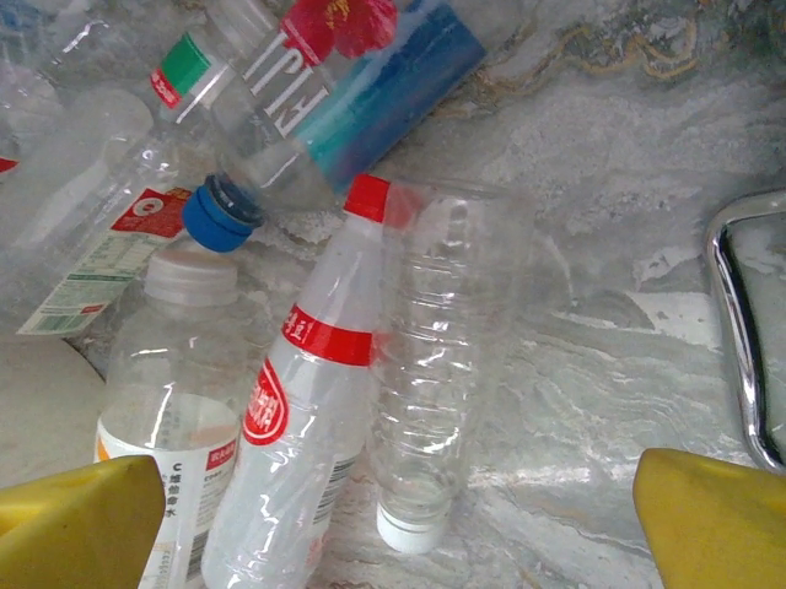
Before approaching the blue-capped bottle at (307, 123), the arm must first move 0.032 metres to the left and 0.054 metres up.
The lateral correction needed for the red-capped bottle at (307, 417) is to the left.
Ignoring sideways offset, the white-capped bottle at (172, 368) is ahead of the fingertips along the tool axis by 0.129 metres.
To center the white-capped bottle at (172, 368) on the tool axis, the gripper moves 0.110 metres to the left and 0.062 metres down.
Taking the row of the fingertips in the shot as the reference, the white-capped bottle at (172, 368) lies above it.
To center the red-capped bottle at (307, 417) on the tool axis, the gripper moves 0.037 metres to the left and 0.060 metres down.
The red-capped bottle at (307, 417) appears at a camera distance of 0.200 metres.
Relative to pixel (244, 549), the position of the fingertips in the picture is higher.
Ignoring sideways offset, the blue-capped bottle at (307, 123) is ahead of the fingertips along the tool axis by 0.115 metres.
